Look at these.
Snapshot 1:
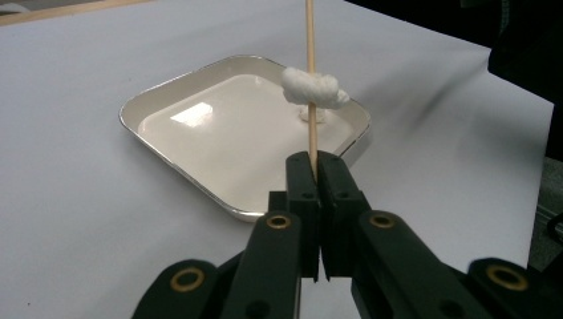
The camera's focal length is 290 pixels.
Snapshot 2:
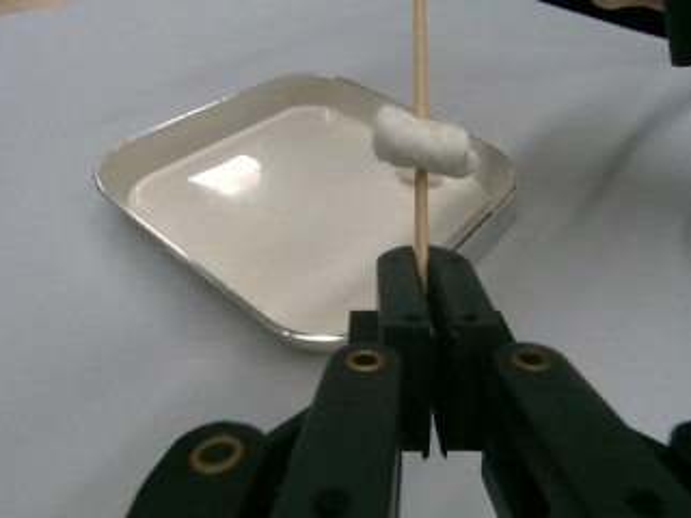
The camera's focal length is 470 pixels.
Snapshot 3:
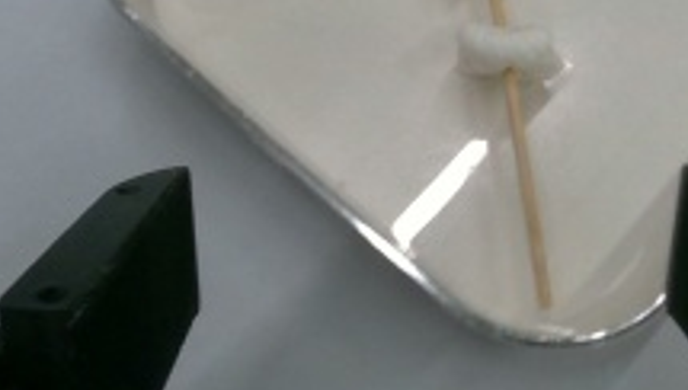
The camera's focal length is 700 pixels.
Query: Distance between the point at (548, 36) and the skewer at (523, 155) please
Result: 3.0 cm
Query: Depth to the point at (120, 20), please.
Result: 17.4 cm
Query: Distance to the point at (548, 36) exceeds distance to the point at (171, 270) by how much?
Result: 6.9 cm
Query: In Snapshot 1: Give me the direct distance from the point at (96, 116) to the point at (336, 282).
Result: 21.4 cm
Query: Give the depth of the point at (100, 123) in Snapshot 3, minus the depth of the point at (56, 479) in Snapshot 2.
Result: 2.6 cm
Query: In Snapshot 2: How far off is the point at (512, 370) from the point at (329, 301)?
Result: 12.0 cm
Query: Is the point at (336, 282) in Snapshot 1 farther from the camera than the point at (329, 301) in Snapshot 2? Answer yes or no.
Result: No
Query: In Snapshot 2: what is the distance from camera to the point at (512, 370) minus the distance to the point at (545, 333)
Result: -11.2 cm
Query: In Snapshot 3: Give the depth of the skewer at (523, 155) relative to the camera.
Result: 15.6 cm
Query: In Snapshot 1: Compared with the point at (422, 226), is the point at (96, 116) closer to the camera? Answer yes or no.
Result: No
